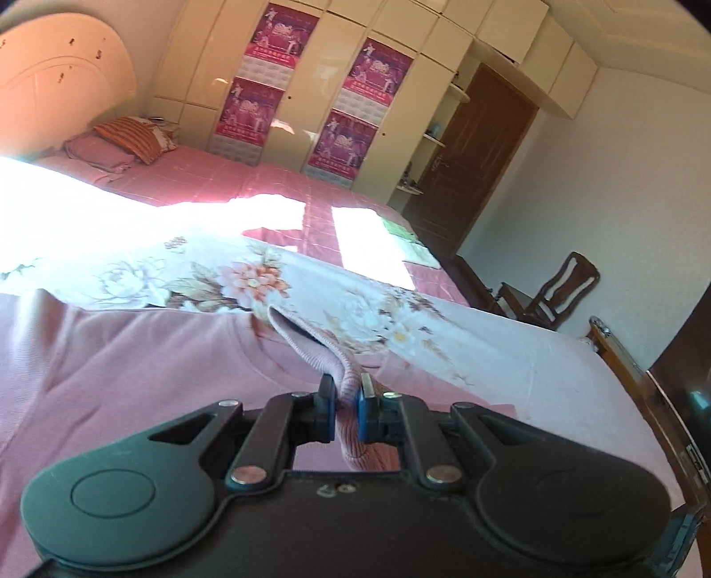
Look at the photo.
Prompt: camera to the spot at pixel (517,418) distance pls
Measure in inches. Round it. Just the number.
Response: 16

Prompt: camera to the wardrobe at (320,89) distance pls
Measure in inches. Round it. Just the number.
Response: 81

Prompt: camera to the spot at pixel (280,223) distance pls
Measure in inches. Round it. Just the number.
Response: 47

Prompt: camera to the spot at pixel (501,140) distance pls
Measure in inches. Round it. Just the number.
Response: 115

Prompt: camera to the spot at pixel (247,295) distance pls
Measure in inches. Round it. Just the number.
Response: 15

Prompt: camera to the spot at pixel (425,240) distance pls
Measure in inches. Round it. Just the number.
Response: 136

